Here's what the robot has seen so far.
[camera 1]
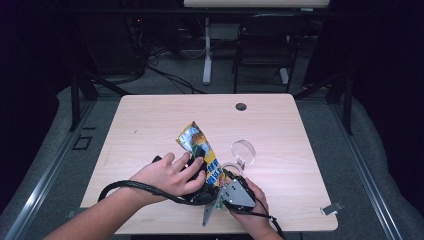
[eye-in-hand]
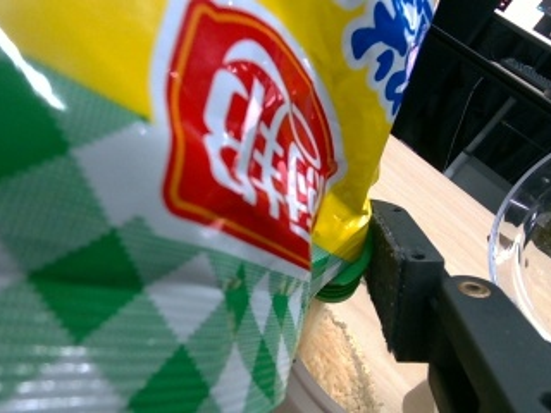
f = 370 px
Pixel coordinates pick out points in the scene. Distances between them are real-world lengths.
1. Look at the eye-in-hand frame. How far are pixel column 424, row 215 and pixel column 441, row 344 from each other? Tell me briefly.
Approximately 34.9 cm.
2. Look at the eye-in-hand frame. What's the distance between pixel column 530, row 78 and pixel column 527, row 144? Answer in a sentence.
The distance is about 49.7 cm.
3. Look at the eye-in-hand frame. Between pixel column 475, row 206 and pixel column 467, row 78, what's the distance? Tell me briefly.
approx 145.1 cm
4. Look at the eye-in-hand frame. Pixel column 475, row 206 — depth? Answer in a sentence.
It's about 49.1 cm away.
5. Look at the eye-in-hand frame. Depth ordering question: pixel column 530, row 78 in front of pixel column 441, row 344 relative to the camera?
no
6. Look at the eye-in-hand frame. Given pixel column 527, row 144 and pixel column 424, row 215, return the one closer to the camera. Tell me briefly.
Should be pixel column 424, row 215.
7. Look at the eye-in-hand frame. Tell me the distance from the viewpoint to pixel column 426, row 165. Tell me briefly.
About 51.9 cm from the camera.
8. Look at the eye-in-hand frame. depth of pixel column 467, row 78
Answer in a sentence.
It's roughly 166.6 cm from the lens.
